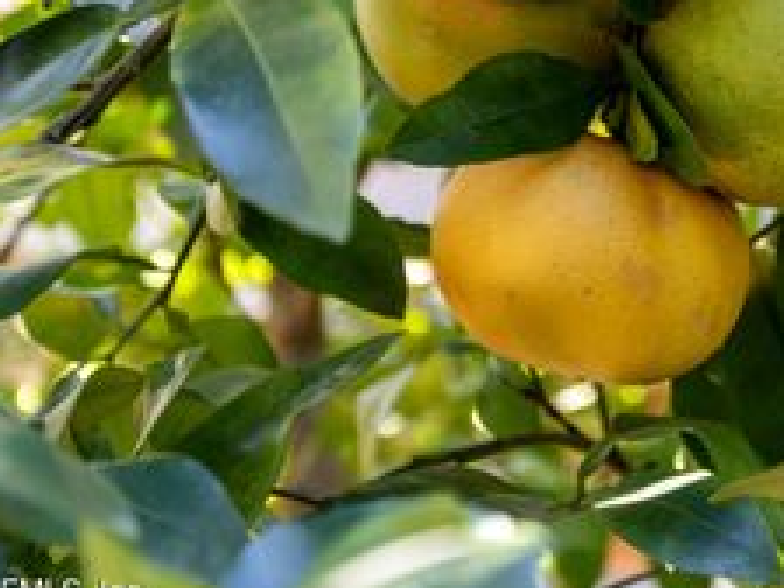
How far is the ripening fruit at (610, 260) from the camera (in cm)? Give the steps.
Opposite edges: (430, 260), (752, 260)
True span ≈ 7.0 cm
Span in the image = 752 - 430 = 322 px
Focal length ≈ 4060 px
Distance from the camera = focal length * true span / span in the image = 4060 * 7.0 / 322 = 88.3 cm
